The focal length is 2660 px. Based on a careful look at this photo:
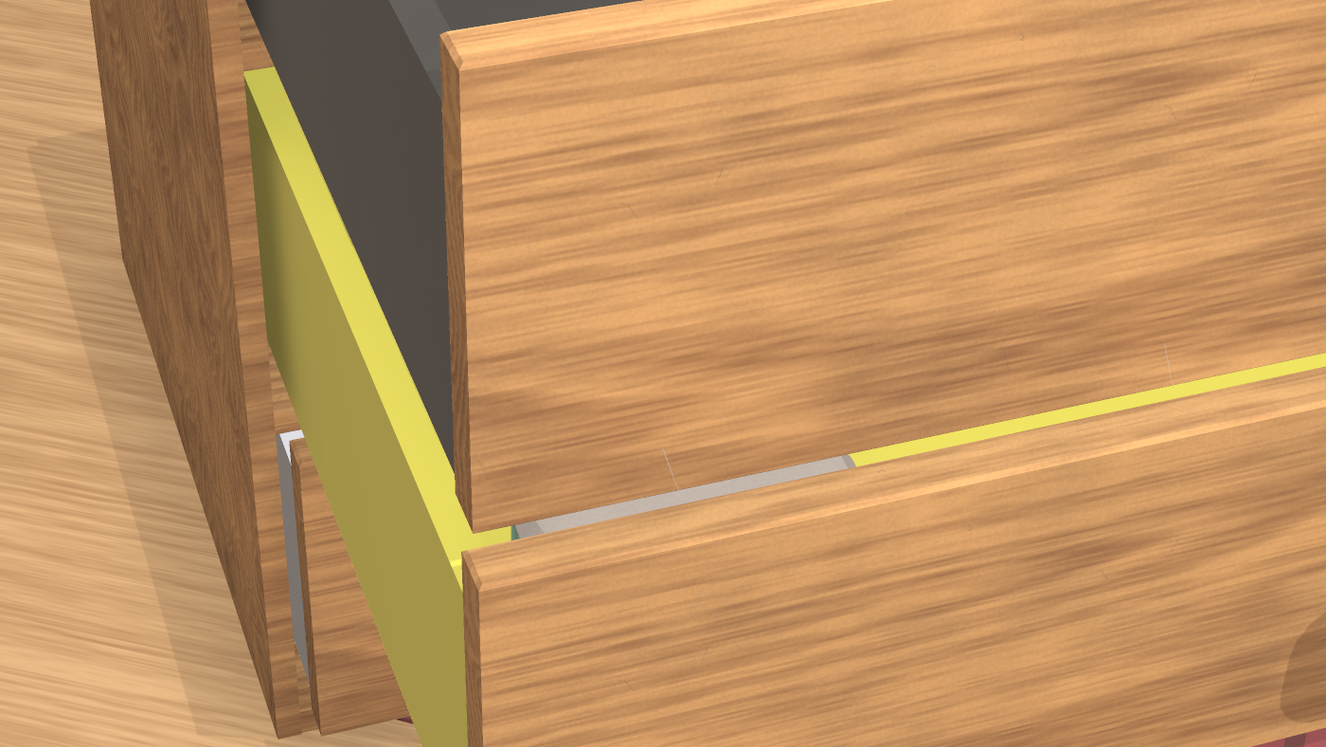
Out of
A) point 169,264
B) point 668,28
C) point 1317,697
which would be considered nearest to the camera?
point 668,28

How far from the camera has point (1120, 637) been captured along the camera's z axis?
1.896 feet

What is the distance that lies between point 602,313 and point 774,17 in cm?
6.3

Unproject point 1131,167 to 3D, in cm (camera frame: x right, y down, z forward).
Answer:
(8.8, -3.9, 50.0)

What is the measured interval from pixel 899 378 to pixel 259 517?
0.880ft

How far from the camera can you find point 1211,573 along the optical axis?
22.64 inches

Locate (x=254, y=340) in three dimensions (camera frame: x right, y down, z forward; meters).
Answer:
(-0.106, -0.008, 0.692)

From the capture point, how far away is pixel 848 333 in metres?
0.501

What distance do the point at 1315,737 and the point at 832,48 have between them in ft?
1.319

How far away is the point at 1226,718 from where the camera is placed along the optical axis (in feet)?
1.995

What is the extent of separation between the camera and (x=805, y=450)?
516mm

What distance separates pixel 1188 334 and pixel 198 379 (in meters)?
0.364

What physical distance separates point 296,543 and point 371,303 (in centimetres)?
16.7

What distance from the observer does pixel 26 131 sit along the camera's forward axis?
1.032 meters

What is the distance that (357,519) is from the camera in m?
0.642

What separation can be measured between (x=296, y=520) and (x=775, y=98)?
0.308m

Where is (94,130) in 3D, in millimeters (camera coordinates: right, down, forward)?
(-221, -94, 1033)

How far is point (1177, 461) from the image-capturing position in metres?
0.550

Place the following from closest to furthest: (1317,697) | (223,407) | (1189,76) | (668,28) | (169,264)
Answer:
(668,28), (1189,76), (1317,697), (223,407), (169,264)

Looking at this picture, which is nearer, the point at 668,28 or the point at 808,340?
the point at 668,28

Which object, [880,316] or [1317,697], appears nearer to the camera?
[880,316]

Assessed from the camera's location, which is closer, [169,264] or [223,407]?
[223,407]

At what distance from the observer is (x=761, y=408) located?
50.5 centimetres
